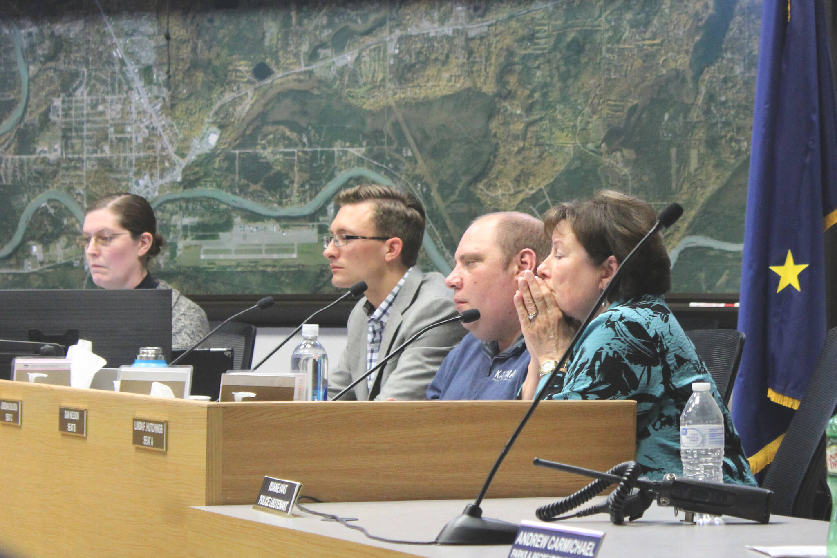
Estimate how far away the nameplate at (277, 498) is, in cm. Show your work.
Edge pixels: (259, 490), (296, 500)
Actual size across the line of sight: about 5.3 cm
Size in the image = sqrt((296 - 259)^2 + (500 - 490)^2) = 38 px
Focal length: about 2850 px
Depth = focal length * actual size / size in the image = 2850 * 5.3 / 38 = 397.5 cm
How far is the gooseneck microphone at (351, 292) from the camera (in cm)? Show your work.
Edge pixels: (251, 369), (367, 286)
Actual size across the line of sight: about 24.0 cm
Size in the image = sqrt((367 - 251)^2 + (369 - 286)^2) = 143 px
Depth = focal length * actual size / size in the image = 2850 * 24.0 / 143 = 478.3 cm
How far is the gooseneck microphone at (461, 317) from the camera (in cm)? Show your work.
Edge pixels: (331, 398), (480, 313)
Actual size across the line of sight: about 27.2 cm
Size in the image = sqrt((480 - 331)^2 + (398 - 313)^2) = 172 px
Depth = focal length * actual size / size in the image = 2850 * 27.2 / 172 = 450.7 cm
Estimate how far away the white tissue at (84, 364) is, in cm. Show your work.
Edge pixels: (85, 340), (85, 388)
Actual size across the line of sight: about 7.4 cm
Size in the image = 388 - 340 = 48 px
Depth = focal length * actual size / size in the image = 2850 * 7.4 / 48 = 439.4 cm
